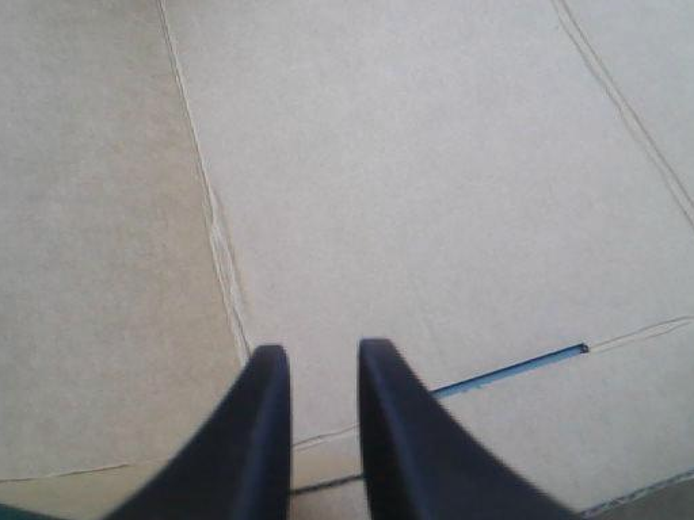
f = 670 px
<question>Quick one: how much further out is the surface at x=538, y=352 than the surface at x=513, y=519 in mm?</question>
<answer>Roughly 180 millimetres farther from the camera.</answer>
<question>Can you tell if the surface at x=537, y=175 is closer to the camera than the surface at x=563, y=500?</question>
<answer>no</answer>
<question>What's the z-distance of the surface at x=507, y=412 from the camera in mm?</question>
<answer>It's 241 millimetres away.</answer>
